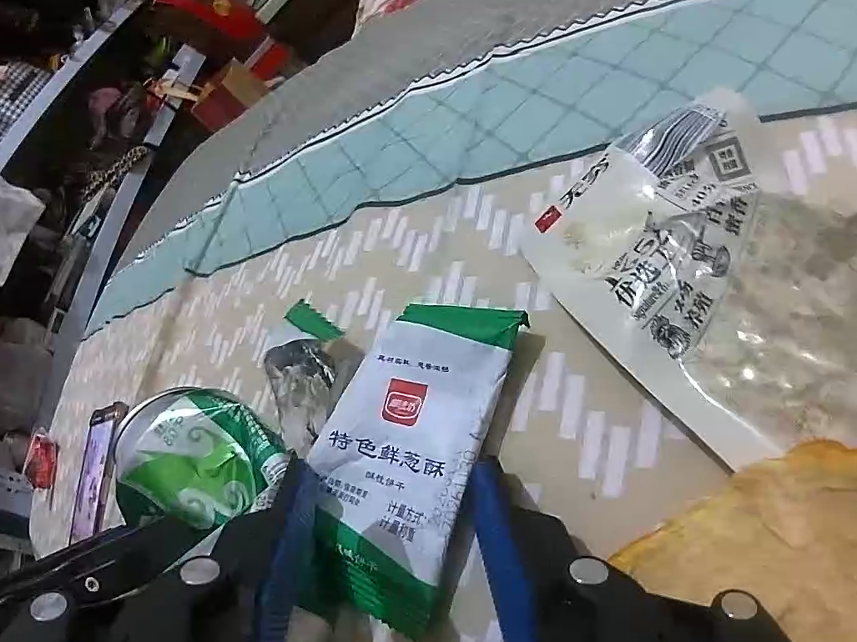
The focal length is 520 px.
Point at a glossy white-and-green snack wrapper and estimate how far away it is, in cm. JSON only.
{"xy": [417, 453], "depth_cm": 12.6}
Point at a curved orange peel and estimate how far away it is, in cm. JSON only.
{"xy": [784, 545], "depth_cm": 6.3}
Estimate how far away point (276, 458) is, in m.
0.142
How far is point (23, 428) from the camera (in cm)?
83.9
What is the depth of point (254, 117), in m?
0.469
